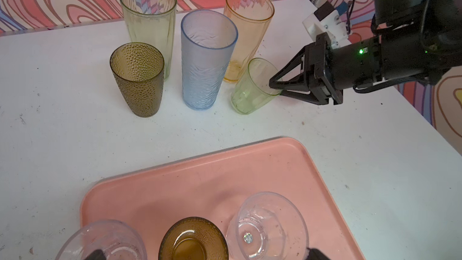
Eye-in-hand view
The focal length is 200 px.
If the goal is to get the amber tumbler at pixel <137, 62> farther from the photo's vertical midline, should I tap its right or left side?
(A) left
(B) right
(B) right
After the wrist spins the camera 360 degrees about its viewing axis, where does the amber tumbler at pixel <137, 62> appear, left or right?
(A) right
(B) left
(B) left
